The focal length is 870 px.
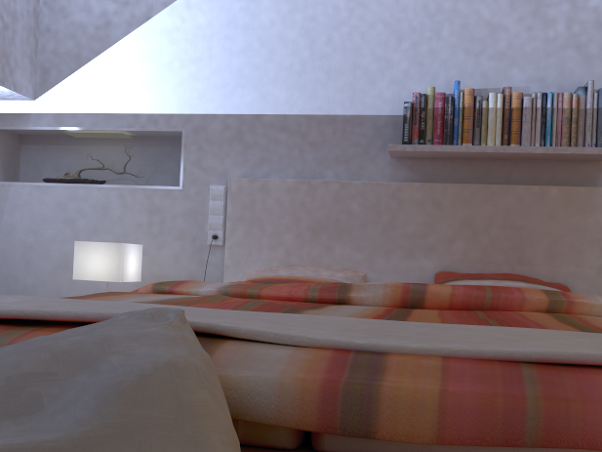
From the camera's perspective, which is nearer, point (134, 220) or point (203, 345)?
point (203, 345)

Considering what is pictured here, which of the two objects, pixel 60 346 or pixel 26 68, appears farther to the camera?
pixel 26 68

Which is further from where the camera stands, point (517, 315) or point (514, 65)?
point (514, 65)

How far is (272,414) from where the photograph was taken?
1.10 metres

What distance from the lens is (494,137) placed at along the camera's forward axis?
3784 mm

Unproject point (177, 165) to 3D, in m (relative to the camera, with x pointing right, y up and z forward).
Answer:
(-0.65, 0.32, 4.51)

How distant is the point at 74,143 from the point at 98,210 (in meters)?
0.55

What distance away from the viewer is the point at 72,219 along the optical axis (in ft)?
14.0

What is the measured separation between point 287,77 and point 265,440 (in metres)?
3.14

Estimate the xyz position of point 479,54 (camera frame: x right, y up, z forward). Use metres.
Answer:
(0.80, 0.77, 4.01)

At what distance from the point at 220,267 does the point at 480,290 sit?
1581 mm

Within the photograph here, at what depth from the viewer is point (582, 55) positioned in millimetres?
3938

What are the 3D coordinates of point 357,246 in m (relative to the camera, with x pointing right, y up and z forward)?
(0.25, -0.09, 3.94)

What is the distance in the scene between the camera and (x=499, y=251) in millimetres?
3846

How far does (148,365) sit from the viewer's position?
96cm

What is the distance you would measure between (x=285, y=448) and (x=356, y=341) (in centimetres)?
18

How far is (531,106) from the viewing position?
375cm

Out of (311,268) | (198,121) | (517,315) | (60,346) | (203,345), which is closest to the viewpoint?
(60,346)

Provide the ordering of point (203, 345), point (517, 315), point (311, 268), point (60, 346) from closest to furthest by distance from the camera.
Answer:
point (60, 346) → point (203, 345) → point (517, 315) → point (311, 268)

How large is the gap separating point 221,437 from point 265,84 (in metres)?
3.33

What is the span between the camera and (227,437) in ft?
3.14

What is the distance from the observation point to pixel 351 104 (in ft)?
13.4

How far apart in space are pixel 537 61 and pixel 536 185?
0.57 m
